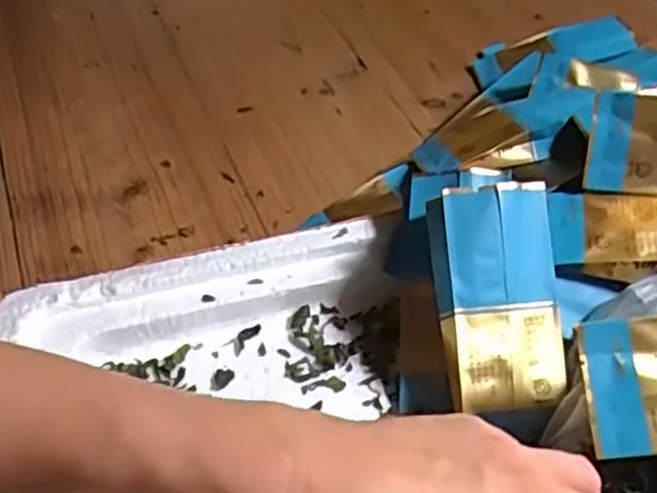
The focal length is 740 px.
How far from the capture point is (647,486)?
0.30m

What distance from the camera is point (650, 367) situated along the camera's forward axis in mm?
304

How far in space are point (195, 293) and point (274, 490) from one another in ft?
0.58

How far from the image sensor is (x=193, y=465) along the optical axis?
0.23 metres

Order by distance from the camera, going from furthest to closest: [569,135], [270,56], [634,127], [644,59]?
1. [270,56]
2. [644,59]
3. [569,135]
4. [634,127]

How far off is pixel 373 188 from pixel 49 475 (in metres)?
0.30

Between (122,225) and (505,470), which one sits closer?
(505,470)

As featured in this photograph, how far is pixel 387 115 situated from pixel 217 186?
156 mm

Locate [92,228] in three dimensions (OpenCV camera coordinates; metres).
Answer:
(-0.149, -0.011, 0.469)

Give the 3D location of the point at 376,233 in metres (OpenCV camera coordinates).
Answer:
(0.028, -0.008, 0.422)

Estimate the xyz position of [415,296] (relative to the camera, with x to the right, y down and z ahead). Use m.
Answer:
(0.047, 0.026, 0.393)

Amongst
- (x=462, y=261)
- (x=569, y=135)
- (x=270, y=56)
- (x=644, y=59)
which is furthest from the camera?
(x=270, y=56)

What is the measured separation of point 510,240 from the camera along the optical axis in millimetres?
359

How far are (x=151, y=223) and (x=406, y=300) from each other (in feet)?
0.60

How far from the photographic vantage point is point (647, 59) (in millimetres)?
557

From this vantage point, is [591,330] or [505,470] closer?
[505,470]

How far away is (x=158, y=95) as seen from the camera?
0.58 metres

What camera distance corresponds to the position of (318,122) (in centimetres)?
57.9

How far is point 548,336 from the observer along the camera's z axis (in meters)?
0.36

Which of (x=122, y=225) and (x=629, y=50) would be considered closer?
(x=122, y=225)

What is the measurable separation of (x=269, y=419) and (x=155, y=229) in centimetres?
24.9

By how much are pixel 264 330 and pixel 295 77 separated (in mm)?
275

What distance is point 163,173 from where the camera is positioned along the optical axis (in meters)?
0.53
